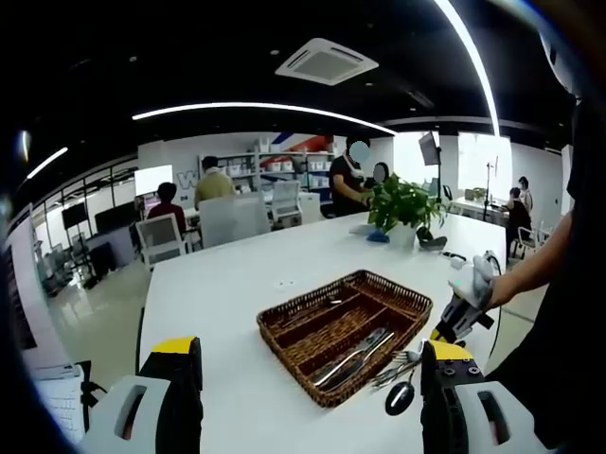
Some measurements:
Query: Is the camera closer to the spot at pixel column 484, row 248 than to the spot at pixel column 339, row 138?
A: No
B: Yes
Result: B
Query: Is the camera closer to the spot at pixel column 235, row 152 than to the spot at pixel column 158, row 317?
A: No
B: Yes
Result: A
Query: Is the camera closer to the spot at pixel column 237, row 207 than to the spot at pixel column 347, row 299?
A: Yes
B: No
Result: B
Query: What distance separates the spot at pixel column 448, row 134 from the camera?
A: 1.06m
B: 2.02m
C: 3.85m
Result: C
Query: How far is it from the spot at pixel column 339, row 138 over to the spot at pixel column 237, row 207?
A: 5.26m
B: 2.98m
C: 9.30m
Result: A
